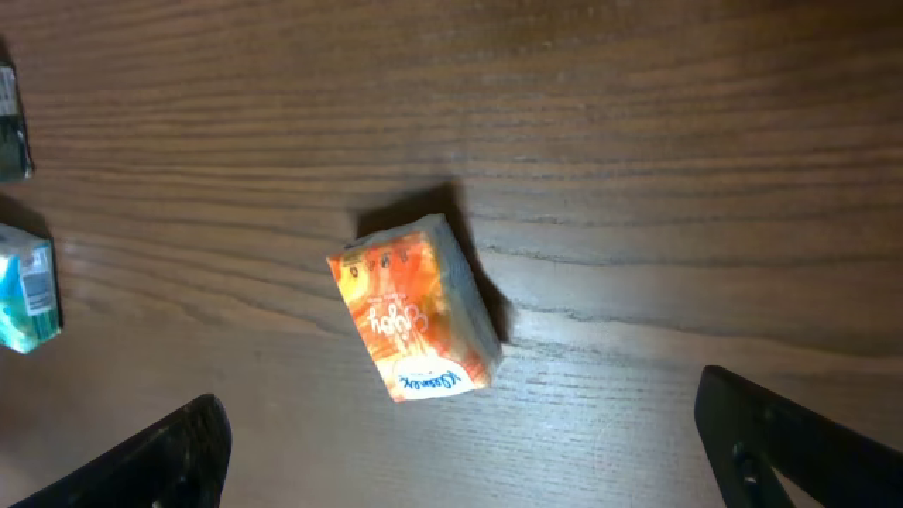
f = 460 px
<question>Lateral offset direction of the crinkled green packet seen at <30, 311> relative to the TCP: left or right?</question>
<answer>left</answer>
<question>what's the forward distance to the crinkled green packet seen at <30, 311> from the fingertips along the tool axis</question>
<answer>about 17.1 centimeters</answer>
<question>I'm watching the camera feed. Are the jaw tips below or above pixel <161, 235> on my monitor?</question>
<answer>below</answer>
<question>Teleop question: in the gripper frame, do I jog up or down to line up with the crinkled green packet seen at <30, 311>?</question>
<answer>down</answer>
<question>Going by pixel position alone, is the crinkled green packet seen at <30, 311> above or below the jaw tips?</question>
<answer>above</answer>
